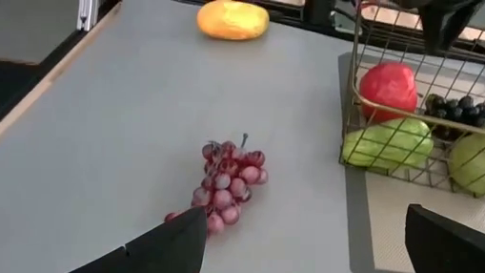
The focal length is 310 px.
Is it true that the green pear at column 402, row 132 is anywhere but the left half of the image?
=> yes
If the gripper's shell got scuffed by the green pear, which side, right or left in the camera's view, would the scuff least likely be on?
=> left
